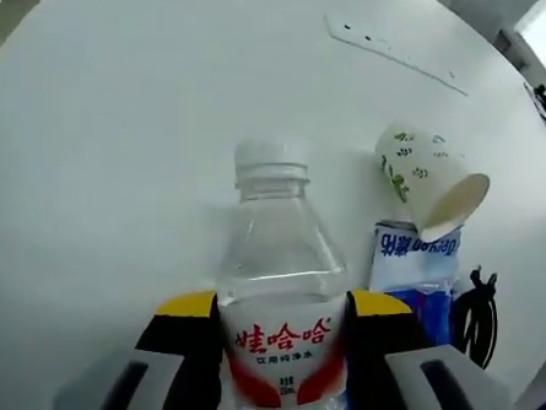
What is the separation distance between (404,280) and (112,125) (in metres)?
0.252

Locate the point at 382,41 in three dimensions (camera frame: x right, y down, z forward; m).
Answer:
(0.161, -0.238, 0.302)

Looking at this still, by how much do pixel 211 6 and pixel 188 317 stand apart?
12.29 inches

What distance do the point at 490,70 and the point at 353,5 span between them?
1.766 feet

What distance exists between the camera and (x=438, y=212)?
0.501ft

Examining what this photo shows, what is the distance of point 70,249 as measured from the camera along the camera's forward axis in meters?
0.132

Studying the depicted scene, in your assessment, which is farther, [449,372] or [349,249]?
[349,249]

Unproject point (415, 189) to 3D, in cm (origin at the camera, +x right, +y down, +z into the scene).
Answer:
(9.4, -0.8, 15.3)

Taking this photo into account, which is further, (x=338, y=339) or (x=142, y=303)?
(x=142, y=303)

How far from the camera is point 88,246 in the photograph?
5.41 inches

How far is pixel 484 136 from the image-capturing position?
31.2 centimetres

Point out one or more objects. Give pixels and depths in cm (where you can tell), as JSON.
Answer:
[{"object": "black cable", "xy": [479, 311]}, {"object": "clear water bottle", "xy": [279, 255]}, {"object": "blue packet", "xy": [414, 268], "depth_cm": 18.0}, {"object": "long white strip", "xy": [399, 41], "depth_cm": 32.1}, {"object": "tipped paper cup", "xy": [430, 182], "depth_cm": 14.0}, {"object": "white table", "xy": [104, 108], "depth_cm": 16.6}]

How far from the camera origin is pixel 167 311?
0.090 metres

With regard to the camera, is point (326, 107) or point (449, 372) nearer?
point (449, 372)

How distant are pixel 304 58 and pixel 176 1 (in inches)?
6.94

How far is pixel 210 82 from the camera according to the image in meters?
0.199

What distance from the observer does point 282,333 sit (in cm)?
8.1

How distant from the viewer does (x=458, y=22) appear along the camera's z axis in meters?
0.572
